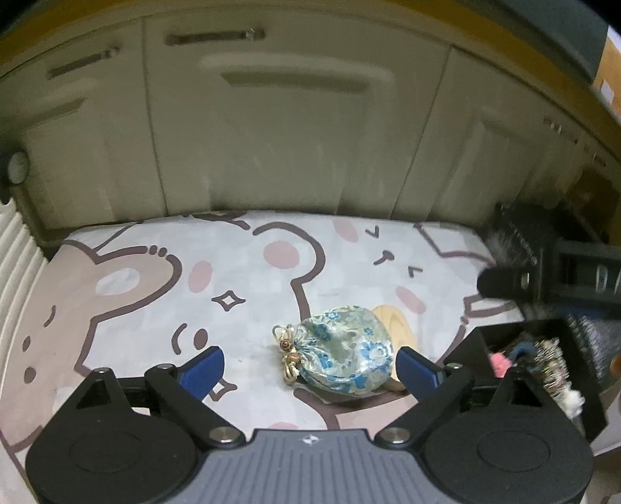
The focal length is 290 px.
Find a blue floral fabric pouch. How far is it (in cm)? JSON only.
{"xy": [341, 351], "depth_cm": 23.1}
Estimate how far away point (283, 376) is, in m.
0.242
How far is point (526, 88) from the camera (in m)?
0.247
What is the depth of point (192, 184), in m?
0.323
